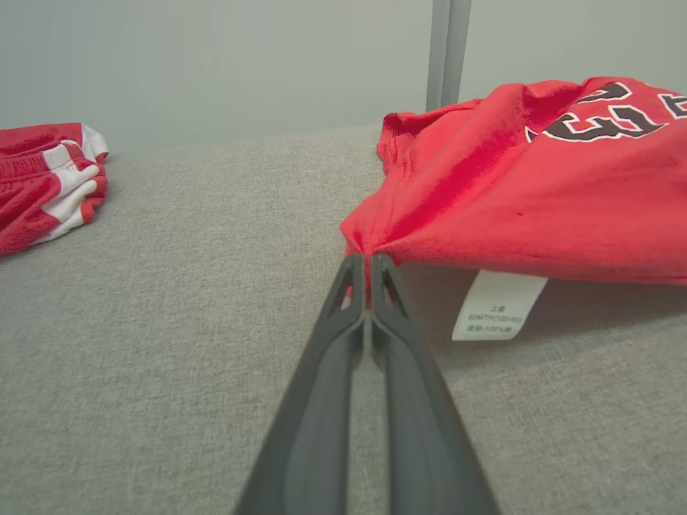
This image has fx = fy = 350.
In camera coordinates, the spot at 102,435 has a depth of 5.6 in.
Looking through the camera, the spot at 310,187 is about 10.3 in away.
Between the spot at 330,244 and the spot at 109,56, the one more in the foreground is the spot at 330,244.
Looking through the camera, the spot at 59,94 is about 22.3 in away.
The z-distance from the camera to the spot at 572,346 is 6.0 in.
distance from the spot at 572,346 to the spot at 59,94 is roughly 30.4 in
